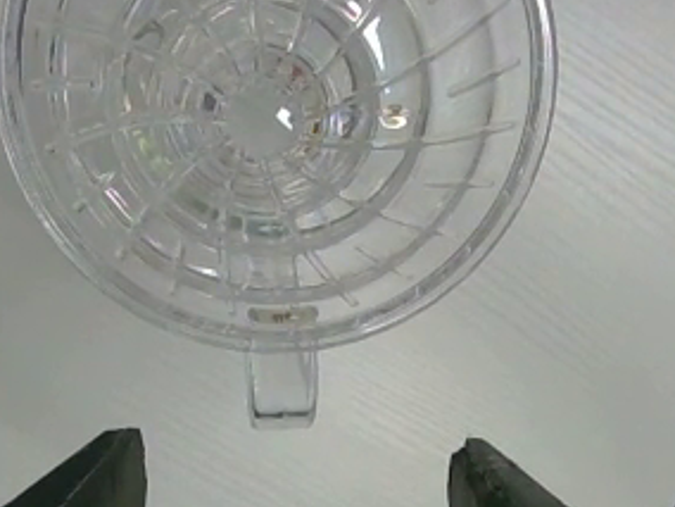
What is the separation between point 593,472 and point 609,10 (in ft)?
0.64

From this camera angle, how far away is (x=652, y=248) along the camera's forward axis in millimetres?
408

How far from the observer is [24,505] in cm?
10.8

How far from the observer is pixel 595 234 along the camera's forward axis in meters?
0.40

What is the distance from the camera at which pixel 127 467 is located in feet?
0.45

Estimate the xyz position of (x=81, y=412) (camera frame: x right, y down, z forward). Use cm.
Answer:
(-10.6, 6.6, 37.5)

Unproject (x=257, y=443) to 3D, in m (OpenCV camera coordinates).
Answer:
(-0.034, 0.080, 0.386)

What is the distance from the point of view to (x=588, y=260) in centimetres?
40.4

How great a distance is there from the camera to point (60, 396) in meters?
0.37

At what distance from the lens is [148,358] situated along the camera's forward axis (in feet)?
1.24

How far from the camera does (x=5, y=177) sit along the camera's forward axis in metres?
0.37

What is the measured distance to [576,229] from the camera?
40.3 centimetres

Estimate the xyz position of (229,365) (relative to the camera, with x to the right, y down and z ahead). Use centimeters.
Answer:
(-4.5, 4.7, 38.4)
